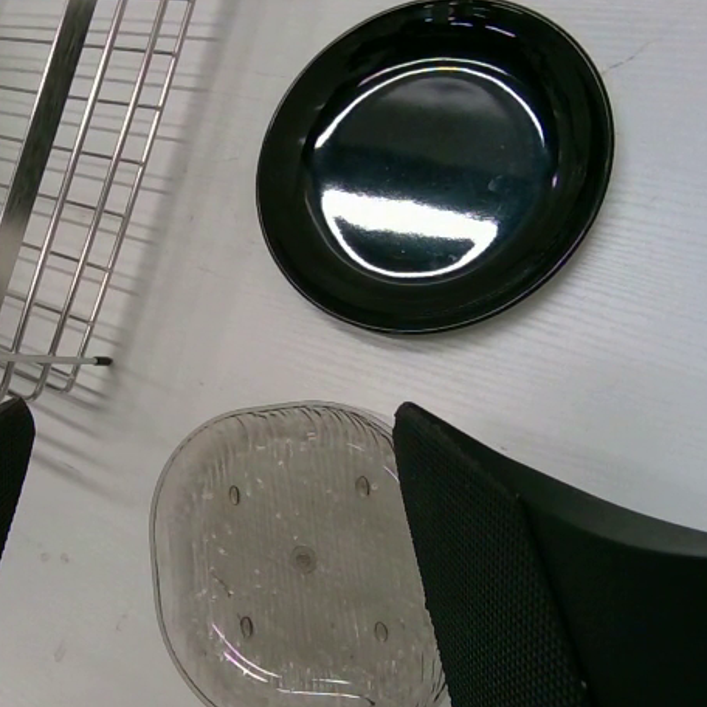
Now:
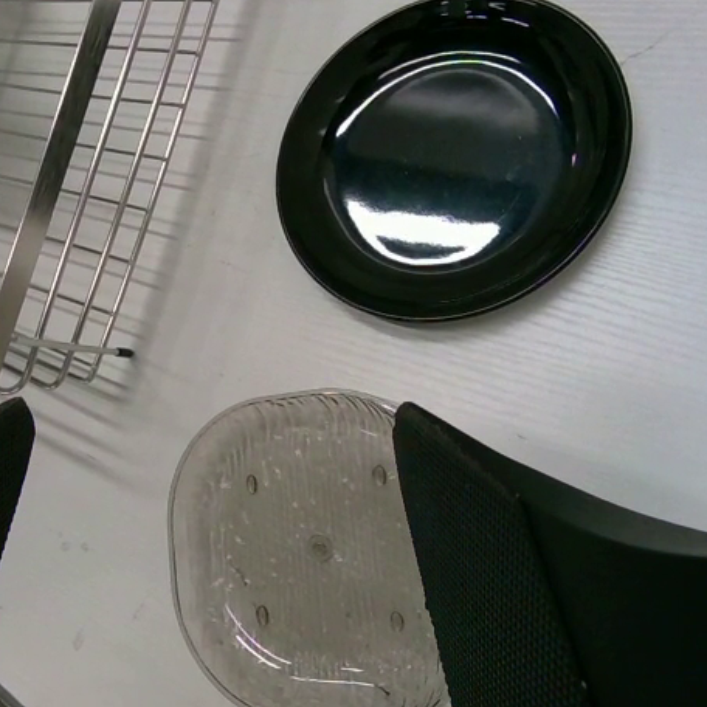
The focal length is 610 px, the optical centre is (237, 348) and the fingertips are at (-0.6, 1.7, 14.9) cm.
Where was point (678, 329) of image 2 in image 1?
[657, 342]
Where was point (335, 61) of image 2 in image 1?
[316, 65]
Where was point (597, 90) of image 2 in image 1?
[580, 103]
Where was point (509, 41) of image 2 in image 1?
[492, 49]
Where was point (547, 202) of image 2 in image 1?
[529, 215]
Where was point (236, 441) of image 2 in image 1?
[218, 452]
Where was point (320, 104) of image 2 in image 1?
[299, 111]
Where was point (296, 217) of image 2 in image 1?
[277, 226]
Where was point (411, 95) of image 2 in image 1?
[393, 102]
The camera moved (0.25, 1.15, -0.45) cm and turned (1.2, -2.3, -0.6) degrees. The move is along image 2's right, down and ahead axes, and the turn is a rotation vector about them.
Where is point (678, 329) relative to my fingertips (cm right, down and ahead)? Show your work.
Same point in image 1: (657, 342)
Lens distortion: small
With the camera's turn undone = (657, 342) rotated by (-1.2, 2.3, 0.6) degrees = (694, 359)
Parallax in y = 359 - 329 = 30 px
Pixels from centre = 359 - 348 = 11 px
Depth = (focal length * move down - pixels from centre * move ahead) / parallax = (610 * 1.15 - 11 * (-0.45)) / 30 = (701.5 - (-4.95)) / 30 = 706.45 / 30 = 23.5 cm
Right of the camera: about 17.2 cm
Down from the camera: about -0.8 cm
Offset = (right, down, depth) - fingertips = (17.2, -0.8, 23.5) - (-0.6, 1.7, 14.9) = (17.8, -2.5, 8.6) cm
Between the fingers? no
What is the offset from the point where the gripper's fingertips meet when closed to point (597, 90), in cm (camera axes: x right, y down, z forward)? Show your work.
Same point in image 1: (580, 103)
Lens distortion: small
With the camera's turn undone = (580, 103) rotated by (-1.2, 2.3, 0.6) degrees = (613, 116)
Parallax in y = 116 - 90 = 26 px
Pixels from centre = 116 - 348 = -232 px
Depth = (focal length * move down - pixels from centre * move ahead) / parallax = (610 * 1.15 - (-232) * (-0.45)) / 26 = (701.5 - 104.4) / 26 = 597.1 / 26 = 23.0 cm
Right of the camera: about 13.8 cm
Down from the camera: about -9.9 cm
Offset = (right, down, depth) - fingertips = (13.8, -9.9, 23.0) - (-0.6, 1.7, 14.9) = (14.4, -11.6, 8.1) cm
Between the fingers? no
